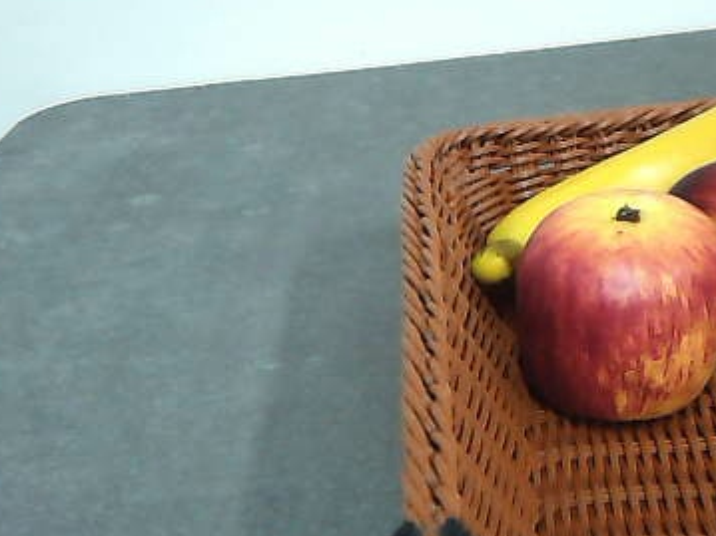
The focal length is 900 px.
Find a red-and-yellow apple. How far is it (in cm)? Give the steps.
Location: (623, 279)
Opposite edges: (624, 190), (624, 419)
Size in pixels = 419 − 190 = 229 px
True size ≈ 7.4 cm
Distance = focal length × true size / size in pixels = 900 × 7.4 / 229 = 29.1 cm
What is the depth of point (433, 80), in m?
0.666
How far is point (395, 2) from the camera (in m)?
0.680
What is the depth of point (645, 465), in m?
0.288
